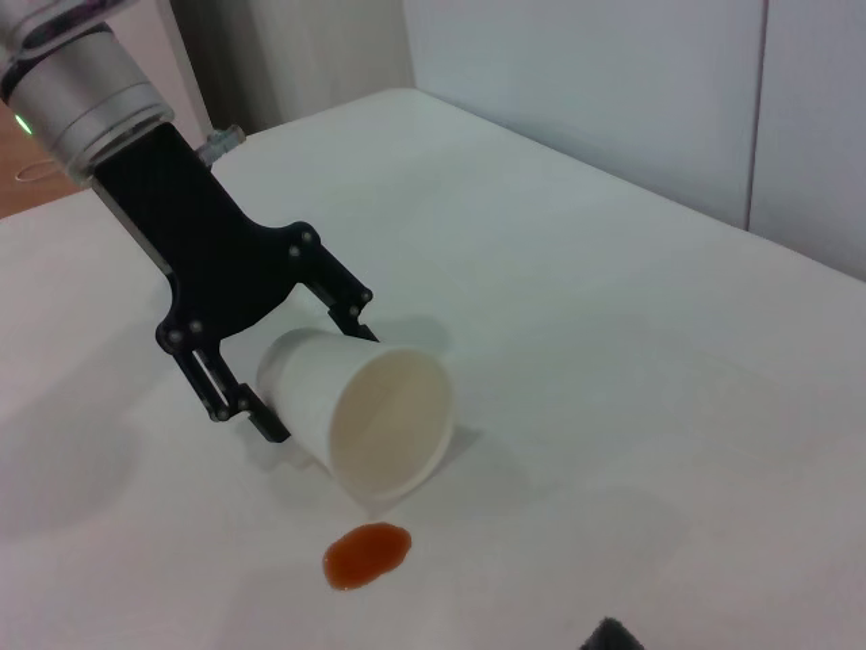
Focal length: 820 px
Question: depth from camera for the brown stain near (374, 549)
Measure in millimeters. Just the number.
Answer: 361

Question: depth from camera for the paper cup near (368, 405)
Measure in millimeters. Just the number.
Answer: 374

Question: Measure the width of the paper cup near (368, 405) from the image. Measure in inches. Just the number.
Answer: 2.5

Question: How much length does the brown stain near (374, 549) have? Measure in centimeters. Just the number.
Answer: 3.9

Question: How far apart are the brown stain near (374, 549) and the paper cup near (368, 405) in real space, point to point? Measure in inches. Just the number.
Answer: 2.5

